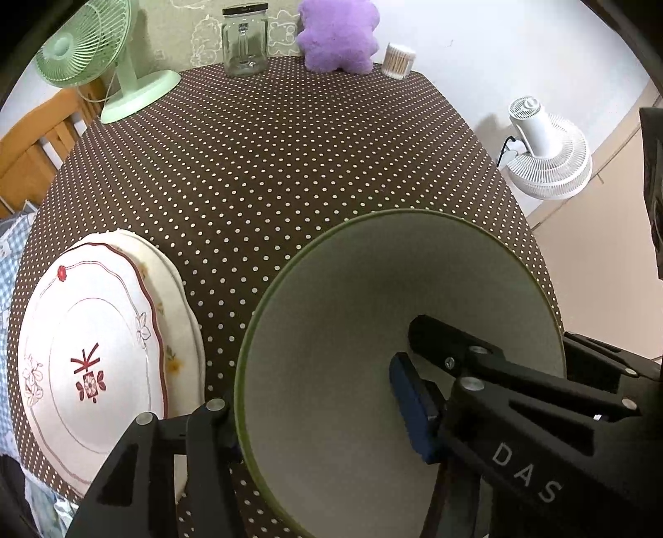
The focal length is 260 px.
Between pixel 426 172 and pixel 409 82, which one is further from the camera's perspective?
pixel 409 82

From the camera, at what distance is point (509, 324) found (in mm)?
96

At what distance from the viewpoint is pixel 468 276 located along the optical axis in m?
0.101

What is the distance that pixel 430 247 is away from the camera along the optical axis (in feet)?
0.317

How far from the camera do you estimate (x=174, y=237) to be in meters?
0.179

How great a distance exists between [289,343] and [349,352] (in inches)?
1.45

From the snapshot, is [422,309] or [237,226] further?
[237,226]

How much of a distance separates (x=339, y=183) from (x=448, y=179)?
0.131 meters

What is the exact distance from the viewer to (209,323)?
16.2cm

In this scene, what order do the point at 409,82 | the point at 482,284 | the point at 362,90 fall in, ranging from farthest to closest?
the point at 409,82 → the point at 362,90 → the point at 482,284

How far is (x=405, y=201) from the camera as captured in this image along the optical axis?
0.224 m

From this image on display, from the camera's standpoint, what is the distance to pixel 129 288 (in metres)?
0.112

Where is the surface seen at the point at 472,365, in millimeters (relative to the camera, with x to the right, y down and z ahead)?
(45, 25, 72)

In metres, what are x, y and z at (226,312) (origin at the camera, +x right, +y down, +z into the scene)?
(-0.075, 0.017, 0.166)

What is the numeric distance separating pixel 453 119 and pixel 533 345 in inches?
15.61

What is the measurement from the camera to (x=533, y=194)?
0.474 meters

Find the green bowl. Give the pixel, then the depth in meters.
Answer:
(352, 331), 0.104 meters

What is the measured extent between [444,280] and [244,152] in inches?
8.92
